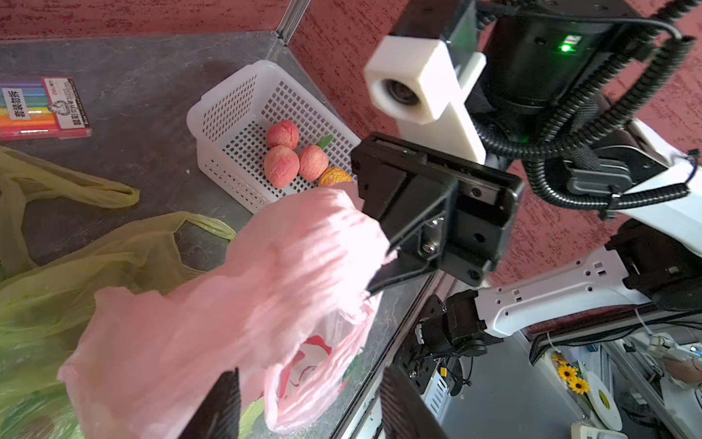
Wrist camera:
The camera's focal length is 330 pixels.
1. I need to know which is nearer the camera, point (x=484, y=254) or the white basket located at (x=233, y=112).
Point (x=484, y=254)
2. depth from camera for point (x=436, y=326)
62.1 centimeters
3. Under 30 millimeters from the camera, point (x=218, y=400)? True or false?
False
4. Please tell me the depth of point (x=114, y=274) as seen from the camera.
36.3 centimeters
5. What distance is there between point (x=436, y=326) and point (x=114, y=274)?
51.4 centimeters
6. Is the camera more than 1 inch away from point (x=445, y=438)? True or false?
True
